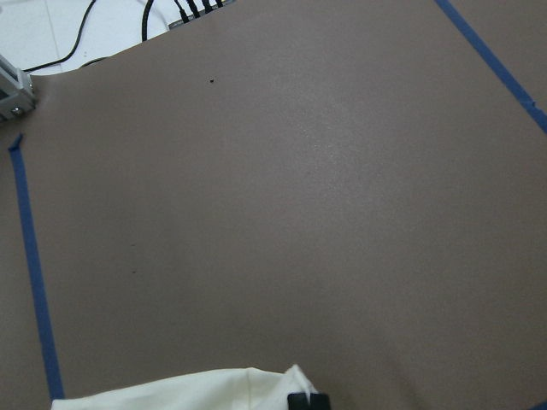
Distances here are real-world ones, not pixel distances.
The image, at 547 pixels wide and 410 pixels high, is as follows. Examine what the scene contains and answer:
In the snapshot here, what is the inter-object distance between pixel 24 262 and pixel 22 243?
1.7 cm

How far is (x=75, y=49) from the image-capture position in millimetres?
538

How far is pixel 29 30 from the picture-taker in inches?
22.34

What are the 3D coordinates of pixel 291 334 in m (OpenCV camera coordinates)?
(0.011, 0.087, 0.263)

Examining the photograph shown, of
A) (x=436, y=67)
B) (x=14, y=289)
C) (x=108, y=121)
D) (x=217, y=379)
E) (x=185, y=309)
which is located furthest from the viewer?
(x=108, y=121)

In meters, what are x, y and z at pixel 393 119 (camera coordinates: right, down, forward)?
(0.094, -0.067, 0.314)

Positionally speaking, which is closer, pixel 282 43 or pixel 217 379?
pixel 217 379

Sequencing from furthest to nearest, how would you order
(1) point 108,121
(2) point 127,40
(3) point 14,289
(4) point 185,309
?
(2) point 127,40 > (1) point 108,121 > (3) point 14,289 > (4) point 185,309

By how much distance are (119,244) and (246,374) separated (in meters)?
0.139

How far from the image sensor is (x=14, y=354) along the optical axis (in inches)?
11.18

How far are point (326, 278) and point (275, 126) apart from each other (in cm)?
13.2

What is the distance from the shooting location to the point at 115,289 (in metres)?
0.293

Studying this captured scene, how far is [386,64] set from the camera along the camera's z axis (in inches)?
13.13

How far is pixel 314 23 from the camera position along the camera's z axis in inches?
14.22

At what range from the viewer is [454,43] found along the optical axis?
13.06 inches

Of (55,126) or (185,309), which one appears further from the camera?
(55,126)

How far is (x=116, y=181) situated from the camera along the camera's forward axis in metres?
0.328

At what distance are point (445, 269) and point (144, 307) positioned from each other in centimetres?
21.2

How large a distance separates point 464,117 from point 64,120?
0.342 m

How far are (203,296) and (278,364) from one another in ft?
0.228

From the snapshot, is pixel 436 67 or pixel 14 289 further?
pixel 436 67

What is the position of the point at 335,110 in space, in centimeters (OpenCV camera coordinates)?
(5.0, -7.6, 32.4)

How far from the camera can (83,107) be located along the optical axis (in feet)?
1.187
